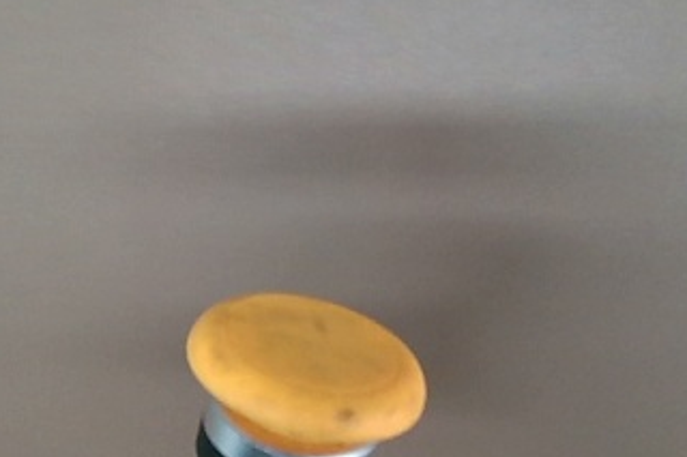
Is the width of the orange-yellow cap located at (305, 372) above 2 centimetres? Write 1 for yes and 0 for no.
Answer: 1
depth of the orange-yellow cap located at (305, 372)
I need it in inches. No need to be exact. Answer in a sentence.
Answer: From the viewpoint of this photo, the orange-yellow cap located at (305, 372) is 5 inches away.
